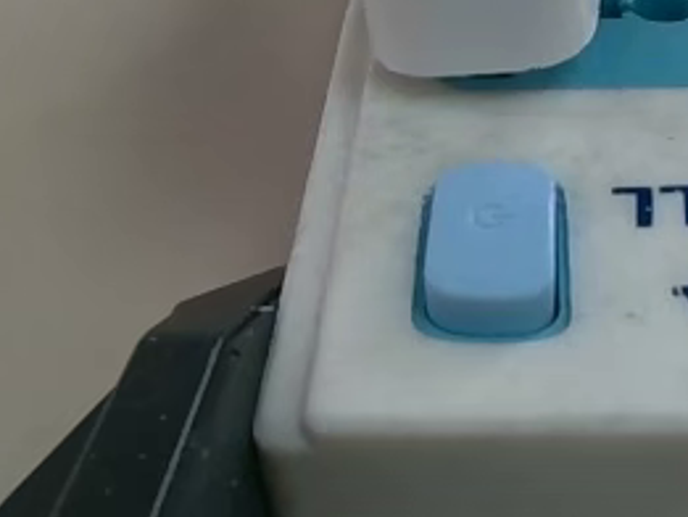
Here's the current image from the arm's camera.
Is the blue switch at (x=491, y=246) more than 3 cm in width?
no
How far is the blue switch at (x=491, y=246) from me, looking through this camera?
8.8 cm
